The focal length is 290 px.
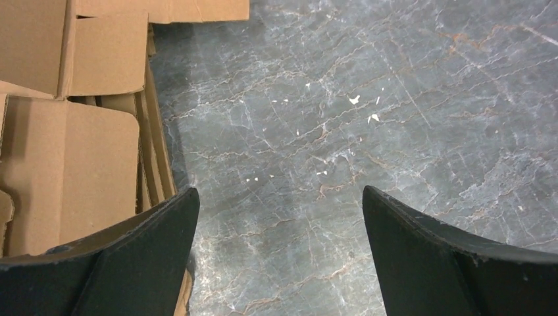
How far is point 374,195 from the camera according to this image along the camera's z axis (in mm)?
133

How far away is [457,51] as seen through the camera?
0.289 metres

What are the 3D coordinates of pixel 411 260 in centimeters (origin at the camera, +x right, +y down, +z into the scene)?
(4.3, 3.4, 9.4)

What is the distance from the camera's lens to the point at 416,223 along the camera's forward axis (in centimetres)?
9.6

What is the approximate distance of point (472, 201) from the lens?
25.9 centimetres

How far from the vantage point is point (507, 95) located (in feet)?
0.930

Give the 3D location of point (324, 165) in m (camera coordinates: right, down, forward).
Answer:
(0.037, 0.006, 0.254)

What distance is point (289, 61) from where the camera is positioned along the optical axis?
27.1cm

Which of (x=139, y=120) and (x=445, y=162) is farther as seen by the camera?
(x=445, y=162)

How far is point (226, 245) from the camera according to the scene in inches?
9.20

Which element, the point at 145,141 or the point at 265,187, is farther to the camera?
the point at 265,187

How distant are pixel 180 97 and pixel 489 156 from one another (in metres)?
0.294

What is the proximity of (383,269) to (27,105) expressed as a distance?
245 mm

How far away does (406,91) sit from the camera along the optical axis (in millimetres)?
275

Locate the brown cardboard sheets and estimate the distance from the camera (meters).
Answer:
(79,171), 0.189 meters

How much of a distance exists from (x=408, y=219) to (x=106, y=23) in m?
0.223

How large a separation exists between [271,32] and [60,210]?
0.226m

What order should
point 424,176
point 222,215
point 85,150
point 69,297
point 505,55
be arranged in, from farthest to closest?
1. point 505,55
2. point 424,176
3. point 222,215
4. point 85,150
5. point 69,297
